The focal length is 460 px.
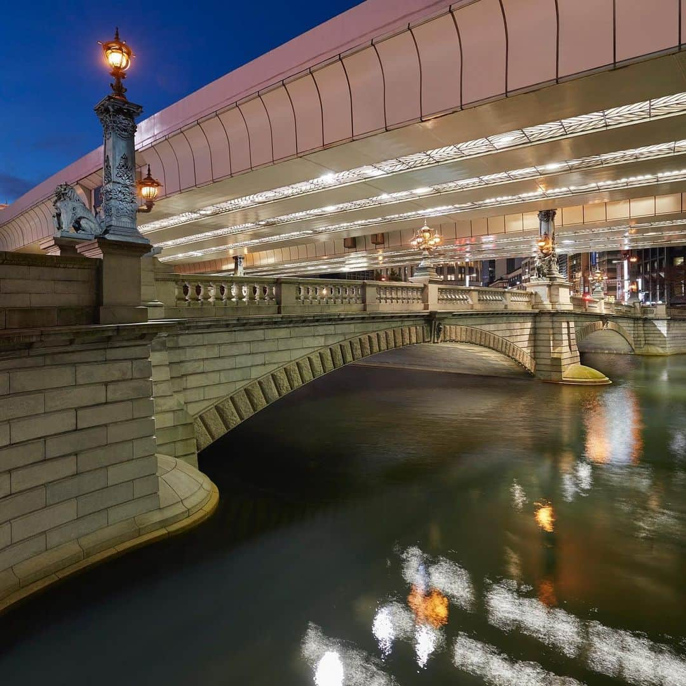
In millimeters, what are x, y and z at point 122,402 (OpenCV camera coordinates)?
(-4065, 1094, 8391)

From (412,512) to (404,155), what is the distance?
1038 centimetres

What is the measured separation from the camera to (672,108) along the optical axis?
1149cm

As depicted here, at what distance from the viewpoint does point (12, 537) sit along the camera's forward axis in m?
6.98

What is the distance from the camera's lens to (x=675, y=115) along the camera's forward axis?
1162 cm

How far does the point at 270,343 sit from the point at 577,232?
78.3ft

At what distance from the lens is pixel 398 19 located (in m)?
11.1

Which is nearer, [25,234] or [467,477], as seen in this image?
[467,477]

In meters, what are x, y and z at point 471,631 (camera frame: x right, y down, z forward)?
(1.88, 4.22, 6.67)

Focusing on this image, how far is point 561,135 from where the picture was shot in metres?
13.1

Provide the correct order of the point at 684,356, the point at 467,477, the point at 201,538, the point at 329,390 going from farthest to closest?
the point at 684,356 > the point at 329,390 > the point at 467,477 > the point at 201,538

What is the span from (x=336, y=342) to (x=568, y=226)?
1979 centimetres

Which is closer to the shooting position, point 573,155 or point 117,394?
point 117,394

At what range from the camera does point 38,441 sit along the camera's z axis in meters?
7.27

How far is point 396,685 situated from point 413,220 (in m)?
21.5

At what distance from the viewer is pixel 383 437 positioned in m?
18.0

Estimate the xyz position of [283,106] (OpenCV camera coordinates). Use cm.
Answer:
(-180, -715, 1377)

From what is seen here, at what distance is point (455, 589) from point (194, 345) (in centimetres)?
800

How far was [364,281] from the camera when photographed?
16.3 metres

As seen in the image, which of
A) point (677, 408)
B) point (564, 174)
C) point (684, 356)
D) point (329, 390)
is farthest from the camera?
point (684, 356)

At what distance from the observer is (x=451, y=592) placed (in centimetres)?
763

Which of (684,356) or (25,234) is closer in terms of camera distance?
(25,234)

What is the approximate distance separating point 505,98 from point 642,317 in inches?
2045
